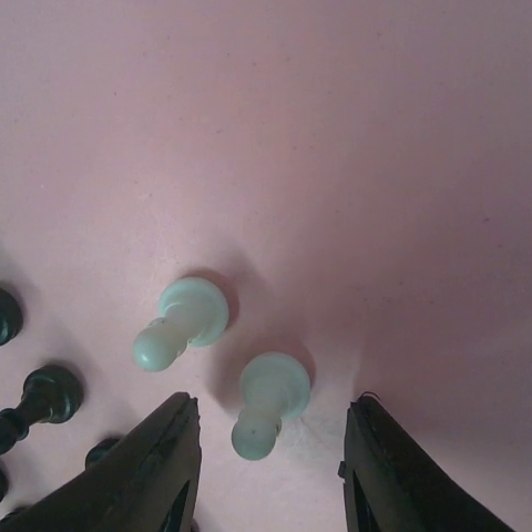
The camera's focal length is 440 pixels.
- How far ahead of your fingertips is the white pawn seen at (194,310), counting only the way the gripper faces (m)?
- Roughly 0.006 meters
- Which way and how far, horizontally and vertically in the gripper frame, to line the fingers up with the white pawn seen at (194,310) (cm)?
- 1.7 centimeters to the left, 2.4 centimeters up
